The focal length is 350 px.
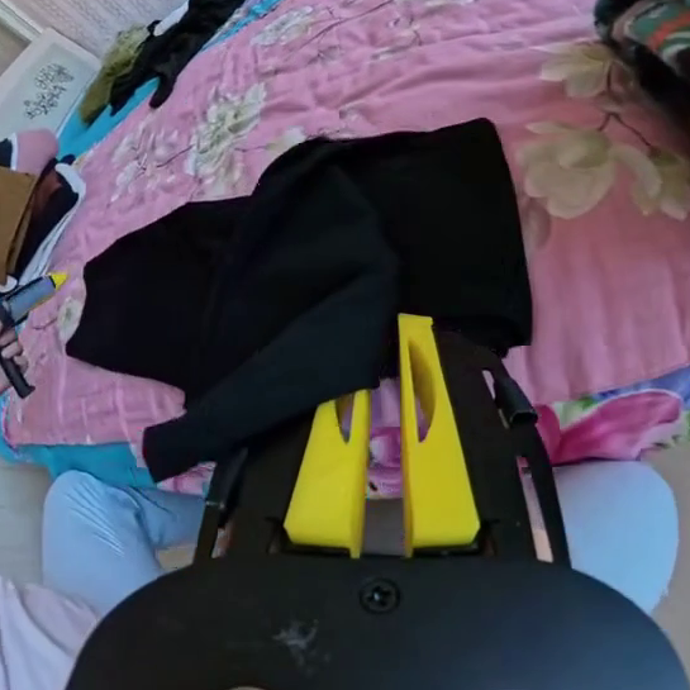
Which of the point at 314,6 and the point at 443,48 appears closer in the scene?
the point at 443,48

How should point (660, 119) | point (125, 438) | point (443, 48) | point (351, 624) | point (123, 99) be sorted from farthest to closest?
1. point (123, 99)
2. point (125, 438)
3. point (443, 48)
4. point (660, 119)
5. point (351, 624)

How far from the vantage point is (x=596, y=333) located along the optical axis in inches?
7.78

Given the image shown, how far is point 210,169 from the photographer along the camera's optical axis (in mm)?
452

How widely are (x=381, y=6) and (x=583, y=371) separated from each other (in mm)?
563

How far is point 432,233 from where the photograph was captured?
25.2 centimetres

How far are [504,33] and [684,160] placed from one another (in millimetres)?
254

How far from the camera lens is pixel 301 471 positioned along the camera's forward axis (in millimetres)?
74

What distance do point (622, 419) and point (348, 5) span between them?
67.5 centimetres

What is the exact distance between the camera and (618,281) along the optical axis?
0.192 meters

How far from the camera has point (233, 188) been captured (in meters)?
0.400

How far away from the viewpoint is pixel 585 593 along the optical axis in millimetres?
41

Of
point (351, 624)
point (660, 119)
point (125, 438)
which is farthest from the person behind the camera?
point (125, 438)

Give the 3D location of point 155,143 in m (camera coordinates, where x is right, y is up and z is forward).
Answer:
(-0.392, 0.390, 0.593)

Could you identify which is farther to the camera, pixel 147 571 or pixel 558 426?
pixel 147 571

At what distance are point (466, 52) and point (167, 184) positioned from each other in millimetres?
487

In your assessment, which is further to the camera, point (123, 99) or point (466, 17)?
point (123, 99)

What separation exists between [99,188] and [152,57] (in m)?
0.468

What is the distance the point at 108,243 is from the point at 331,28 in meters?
0.526

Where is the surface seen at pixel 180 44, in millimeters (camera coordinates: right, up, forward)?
(-472, 786, 695)

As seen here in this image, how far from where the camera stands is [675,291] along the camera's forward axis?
0.561 feet

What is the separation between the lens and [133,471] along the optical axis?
1.530 ft

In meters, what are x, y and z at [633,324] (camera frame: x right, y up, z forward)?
(0.189, 0.010, 0.185)
